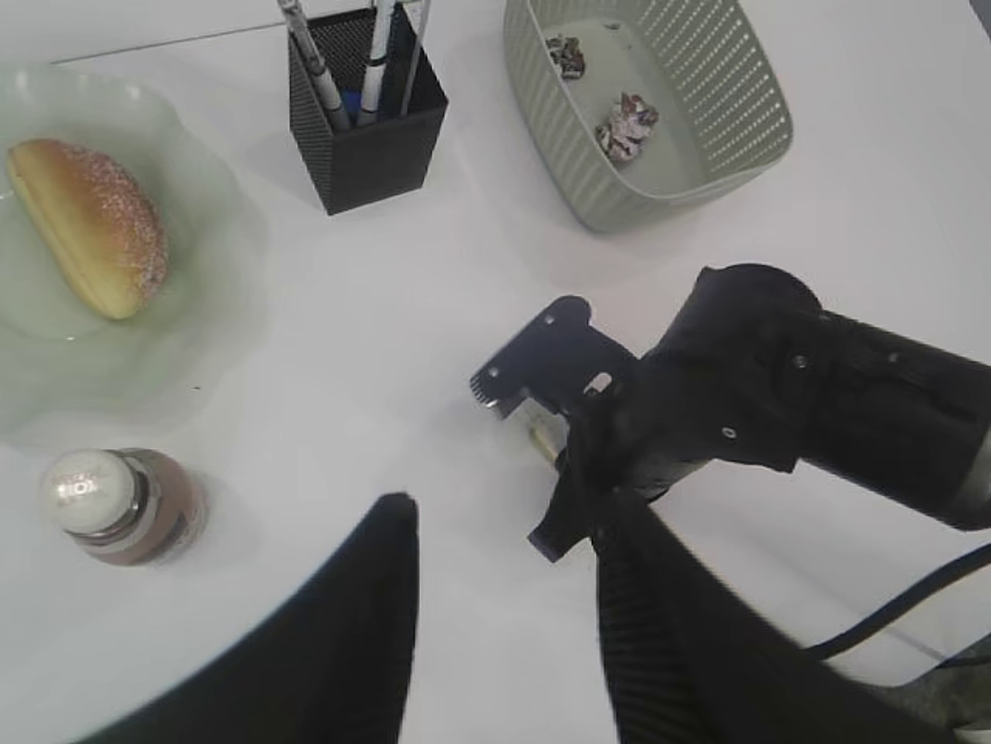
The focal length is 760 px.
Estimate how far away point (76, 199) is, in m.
0.428
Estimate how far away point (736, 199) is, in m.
0.612
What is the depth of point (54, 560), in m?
0.434
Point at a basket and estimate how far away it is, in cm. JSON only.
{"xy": [682, 172], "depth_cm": 61.5}
